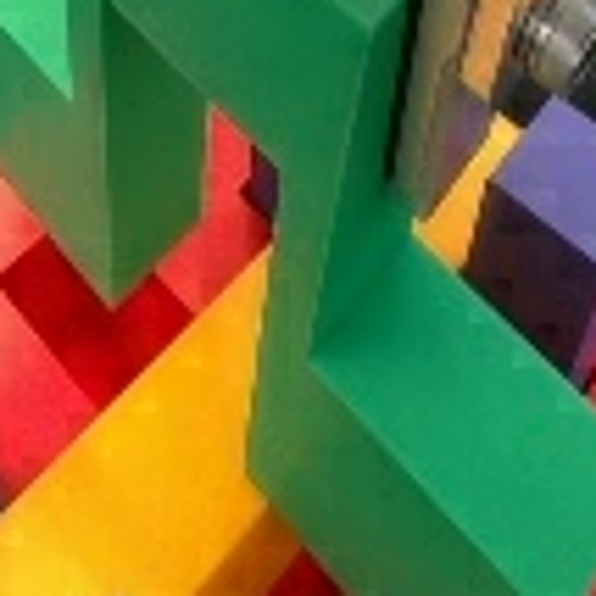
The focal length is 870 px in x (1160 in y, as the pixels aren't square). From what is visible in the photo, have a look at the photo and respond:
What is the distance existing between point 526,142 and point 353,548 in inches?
3.33

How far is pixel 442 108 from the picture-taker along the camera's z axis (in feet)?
0.374

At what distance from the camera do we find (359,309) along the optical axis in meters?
0.149

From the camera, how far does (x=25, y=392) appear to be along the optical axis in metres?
0.222

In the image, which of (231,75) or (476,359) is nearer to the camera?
(231,75)

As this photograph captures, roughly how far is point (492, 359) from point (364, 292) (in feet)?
0.074

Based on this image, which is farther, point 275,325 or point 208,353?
point 208,353

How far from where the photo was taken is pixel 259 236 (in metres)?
0.255

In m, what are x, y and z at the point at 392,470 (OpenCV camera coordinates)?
(0.015, 0.020, 0.140)

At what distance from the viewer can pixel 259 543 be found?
187mm

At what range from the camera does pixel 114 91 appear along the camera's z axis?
15.5 centimetres

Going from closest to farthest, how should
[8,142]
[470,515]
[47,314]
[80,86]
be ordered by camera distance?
[470,515] → [80,86] → [8,142] → [47,314]

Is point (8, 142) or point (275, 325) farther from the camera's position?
point (8, 142)

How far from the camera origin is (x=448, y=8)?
0.335 ft

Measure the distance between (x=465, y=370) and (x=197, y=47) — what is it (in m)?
0.059

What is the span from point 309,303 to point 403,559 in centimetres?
3.8

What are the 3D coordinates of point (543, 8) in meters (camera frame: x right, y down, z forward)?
(0.029, -0.026, 0.103)

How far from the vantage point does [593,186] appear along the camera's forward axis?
0.643ft

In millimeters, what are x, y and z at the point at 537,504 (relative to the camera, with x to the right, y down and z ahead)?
(36, 23, 137)

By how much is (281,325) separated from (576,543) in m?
0.051

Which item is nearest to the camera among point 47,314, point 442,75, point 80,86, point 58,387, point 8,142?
point 442,75

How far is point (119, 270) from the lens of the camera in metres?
0.186

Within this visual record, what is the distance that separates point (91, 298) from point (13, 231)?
0.128ft
